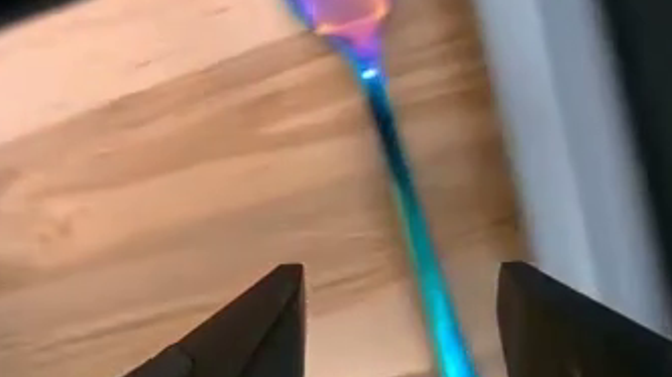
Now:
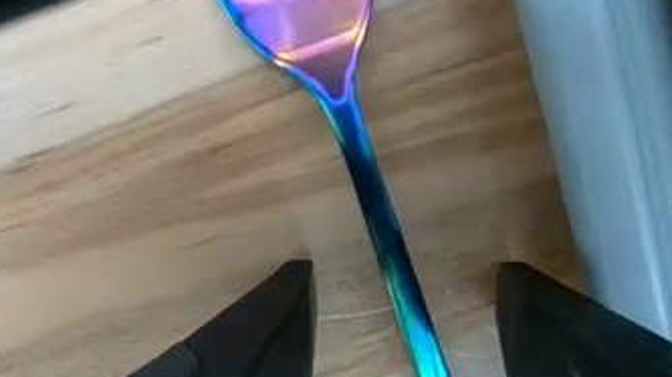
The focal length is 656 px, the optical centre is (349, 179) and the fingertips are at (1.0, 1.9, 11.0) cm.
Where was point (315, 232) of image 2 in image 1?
[342, 166]
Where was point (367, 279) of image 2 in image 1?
[381, 205]
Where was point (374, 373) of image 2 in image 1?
[383, 281]
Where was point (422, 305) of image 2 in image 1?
[420, 227]
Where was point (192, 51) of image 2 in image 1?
[253, 19]
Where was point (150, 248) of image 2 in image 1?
[216, 173]
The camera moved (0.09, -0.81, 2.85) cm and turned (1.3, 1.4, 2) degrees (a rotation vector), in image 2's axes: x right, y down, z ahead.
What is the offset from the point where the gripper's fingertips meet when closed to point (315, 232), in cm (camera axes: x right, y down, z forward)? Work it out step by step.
Same point in image 1: (342, 166)
Lens distortion: small
Without the rotation = (342, 166) rotated by (-1.3, -1.4, -2) degrees = (326, 181)
Shift in y = 181 − 232 = -51 px
Pixels from centre = 181 − 179 = 2 px
Depth = (focal length × move down − pixels from centre × move ahead) ÷ shift = (656 × (-0.81) − 2 × 2.85) ÷ (-51) = (-531.36 − 5.7) ÷ (-51) = -537.06 ÷ (-51) = 10.5 cm
Right of the camera = (x − centre x) × depth ÷ focal length = (315 − 349) × 10.5 ÷ 656 = -0.5 cm
Down from the camera = (y − centre y) × depth ÷ focal length = (232 − 179) × 10.5 ÷ 656 = 0.8 cm
From the fingertips = (right, down, depth) − fingertips = (-0.5, 0.8, 10.5) − (1.0, 1.9, 11.0) = (-1.5, -1.1, -0.5) cm
Between the fingers? maybe
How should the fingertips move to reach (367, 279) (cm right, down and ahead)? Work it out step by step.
Same point in image 1: (381, 205)
Lens distortion: small
Without the rotation = (381, 205) rotated by (-1.3, -1.4, -2) degrees = (366, 219)
Shift in y = 219 − 279 = -60 px
Pixels from centre = 219 − 179 = 40 px
Depth = (focal length × move down − pixels from centre × move ahead) ÷ shift = (656 × (-0.81) − 40 × 2.85) ÷ (-60) = (-531.36 − 114) ÷ (-60) = -645.36 ÷ (-60) = 10.8 cm
Right of the camera = (x − centre x) × depth ÷ focal length = (367 − 349) × 10.8 ÷ 656 = 0.3 cm
Down from the camera = (y − centre y) × depth ÷ focal length = (279 − 179) × 10.8 ÷ 656 = 1.6 cm
From the fingertips = (right, down, depth) − fingertips = (0.3, 1.6, 10.8) − (1.0, 1.9, 11.0) = (-0.7, -0.3, -0.2) cm
Between the fingers? yes
